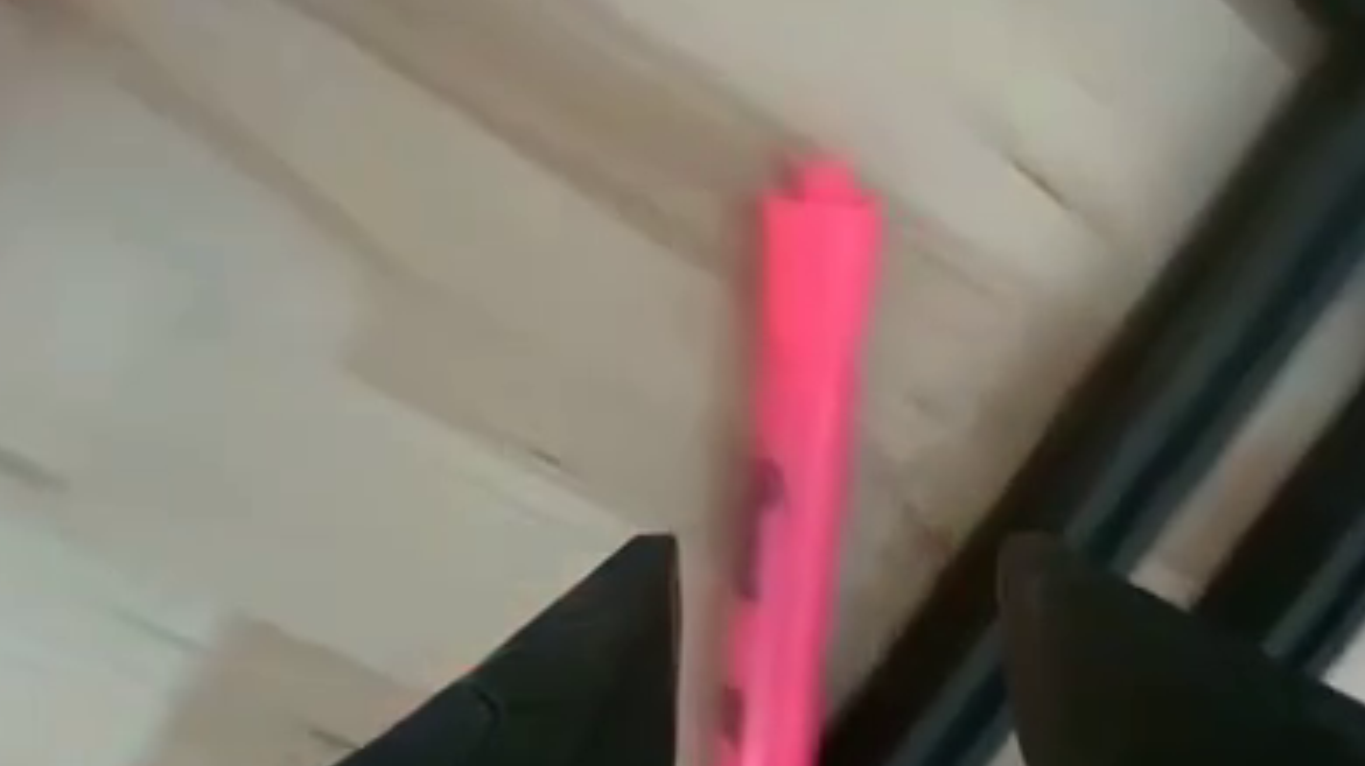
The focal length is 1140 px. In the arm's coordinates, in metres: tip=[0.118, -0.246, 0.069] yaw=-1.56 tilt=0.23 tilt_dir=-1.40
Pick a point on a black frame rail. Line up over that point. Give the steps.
Black frame rail: pixel (1202, 341)
Going straight down, the gripper lands at: (678, 326)
Offset right in the picture ≈ 0.090 m
Offset up in the picture ≈ -0.004 m
Picture right, in the arm's axes = (cos(yaw), sin(yaw)) = (cos(-1.56), sin(-1.56)) = (0.011, -1.000)
Picture up, in the arm's axes = (-sin(yaw), cos(yaw)) = (1.000, 0.011)
Move = offset right * picture right + offset up * picture up = 0.090 * (0.011, -1.000) + (-0.004) * (1.000, 0.011) = (-0.003, -0.090) m
Goal = tip + move = (0.118, -0.246) + (-0.003, -0.090) = (0.115, -0.336) m
Length of the move = sqrt((-0.003)^2 + (-0.090)^2) = 0.090 m
Already lined up (within 0.02 m)? 0.090 >= 0.02, so no
